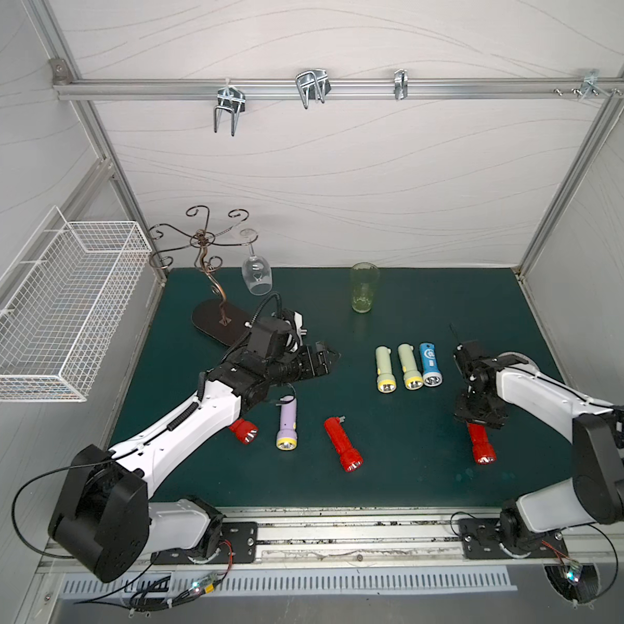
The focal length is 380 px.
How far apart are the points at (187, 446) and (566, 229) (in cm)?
109.7
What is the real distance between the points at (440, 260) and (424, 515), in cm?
76.1
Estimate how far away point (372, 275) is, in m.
1.072
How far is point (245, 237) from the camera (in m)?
0.840
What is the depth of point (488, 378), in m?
0.674
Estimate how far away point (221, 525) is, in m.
0.678
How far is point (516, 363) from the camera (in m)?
0.659
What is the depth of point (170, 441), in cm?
48.1
